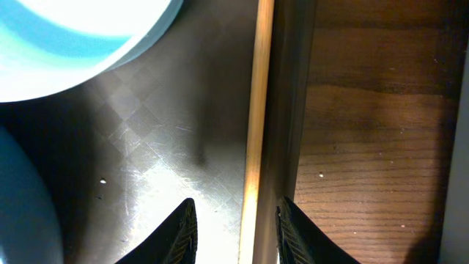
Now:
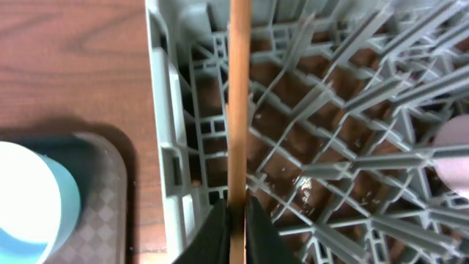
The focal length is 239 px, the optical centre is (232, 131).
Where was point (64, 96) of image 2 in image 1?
out of view
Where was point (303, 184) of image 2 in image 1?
out of view
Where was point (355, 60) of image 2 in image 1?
out of view
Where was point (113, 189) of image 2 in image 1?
out of view
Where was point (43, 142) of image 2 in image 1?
out of view
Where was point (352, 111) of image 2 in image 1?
out of view
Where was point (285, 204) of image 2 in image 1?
out of view
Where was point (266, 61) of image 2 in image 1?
out of view
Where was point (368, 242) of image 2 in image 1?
out of view
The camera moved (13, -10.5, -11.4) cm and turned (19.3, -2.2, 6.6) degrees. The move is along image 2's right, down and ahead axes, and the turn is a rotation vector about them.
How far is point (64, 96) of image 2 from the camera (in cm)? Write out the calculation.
In image 1: out of view, so can't triangulate
Depth ≈ 25.7 cm
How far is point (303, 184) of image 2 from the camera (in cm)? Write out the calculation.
In image 1: out of view, so can't triangulate
Depth ≈ 23.3 cm
